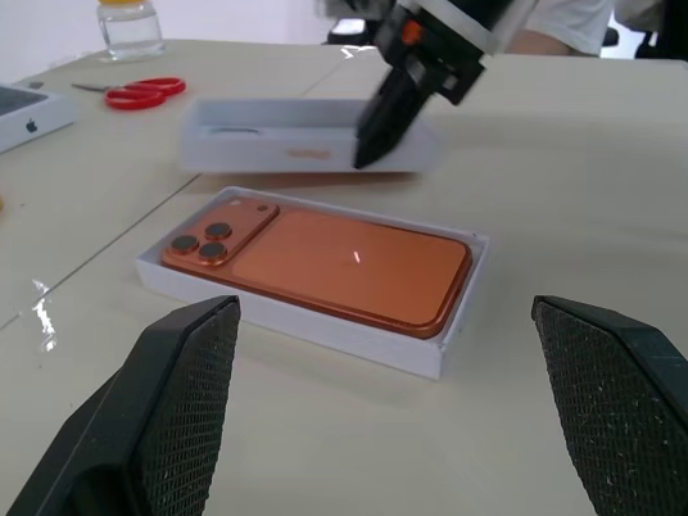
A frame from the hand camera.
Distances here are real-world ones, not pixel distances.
<question>dist the point at 275,235 to the point at 161,40?</question>
<answer>58.7 cm</answer>
<question>dist the point at 226,362 to the point at 579,19?</question>
<answer>97.5 cm</answer>
<question>dist the point at 589,394 to the point at 180,453?</question>
<answer>6.4 cm</answer>
<question>Camera distance of the point at 180,453?</question>
<answer>6.9 cm</answer>
<question>Estimate the camera's range to the point at 275,235.</question>
<answer>29.7 cm</answer>
<question>Could you estimate how far the point at 226,362 is from the camera?</question>
<answer>9.4 cm</answer>
